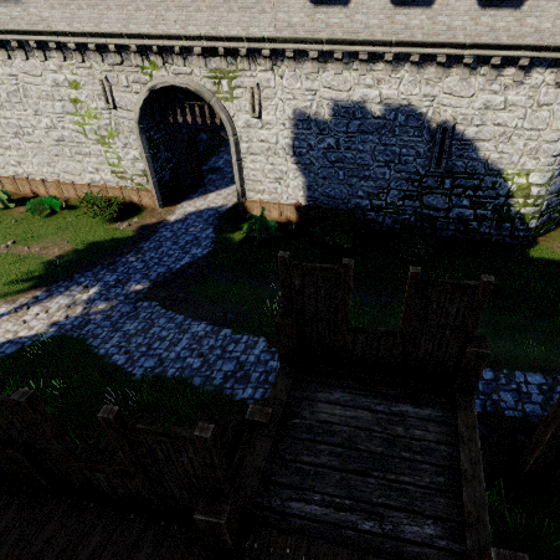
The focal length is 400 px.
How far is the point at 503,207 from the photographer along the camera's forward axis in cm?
1781

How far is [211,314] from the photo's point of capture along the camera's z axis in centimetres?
1495

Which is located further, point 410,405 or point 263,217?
point 263,217

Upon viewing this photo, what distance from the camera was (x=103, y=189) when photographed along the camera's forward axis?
23654 mm

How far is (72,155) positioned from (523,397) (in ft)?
79.2

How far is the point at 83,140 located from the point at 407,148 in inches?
660

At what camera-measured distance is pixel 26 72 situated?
21.0m

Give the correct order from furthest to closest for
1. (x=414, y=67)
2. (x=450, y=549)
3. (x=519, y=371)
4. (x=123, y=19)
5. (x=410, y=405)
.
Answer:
(x=123, y=19) > (x=414, y=67) > (x=519, y=371) > (x=410, y=405) > (x=450, y=549)

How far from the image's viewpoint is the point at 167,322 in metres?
15.1

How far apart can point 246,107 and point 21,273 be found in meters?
12.5

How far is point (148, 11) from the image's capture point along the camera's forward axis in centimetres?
1706

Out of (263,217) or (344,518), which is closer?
(344,518)

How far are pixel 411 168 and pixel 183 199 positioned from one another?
13252mm

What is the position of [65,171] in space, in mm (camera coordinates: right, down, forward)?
(-11932, -6026, 24005)

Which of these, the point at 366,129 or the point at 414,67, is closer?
the point at 414,67

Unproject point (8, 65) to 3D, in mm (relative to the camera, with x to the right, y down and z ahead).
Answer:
(-12968, -10329, 21012)

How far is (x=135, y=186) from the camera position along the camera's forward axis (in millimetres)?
23098

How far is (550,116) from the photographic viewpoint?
15.2 m

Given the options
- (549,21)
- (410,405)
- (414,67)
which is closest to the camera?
(410,405)

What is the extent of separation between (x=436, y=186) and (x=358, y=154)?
3.98 meters

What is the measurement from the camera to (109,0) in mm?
17268

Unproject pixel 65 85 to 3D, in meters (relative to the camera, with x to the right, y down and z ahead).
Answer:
(-10.23, -9.39, 20.74)

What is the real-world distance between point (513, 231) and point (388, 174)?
6.73 meters
